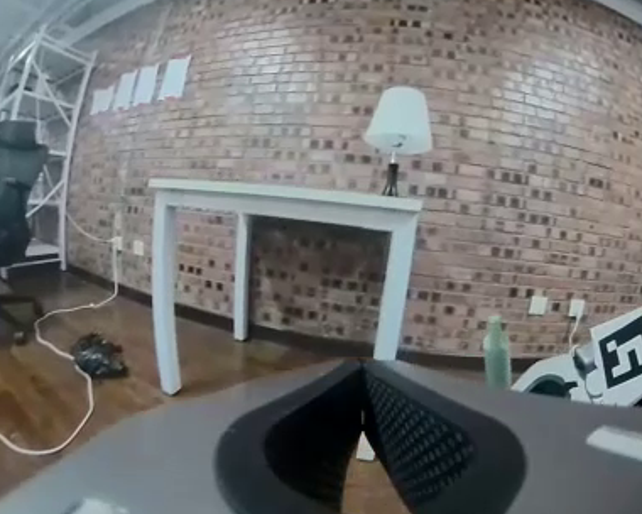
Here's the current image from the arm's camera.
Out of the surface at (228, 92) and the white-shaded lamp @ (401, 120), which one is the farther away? The surface at (228, 92).
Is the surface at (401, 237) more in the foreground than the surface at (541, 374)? No.
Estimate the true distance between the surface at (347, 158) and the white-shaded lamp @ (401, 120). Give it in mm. 531 mm.
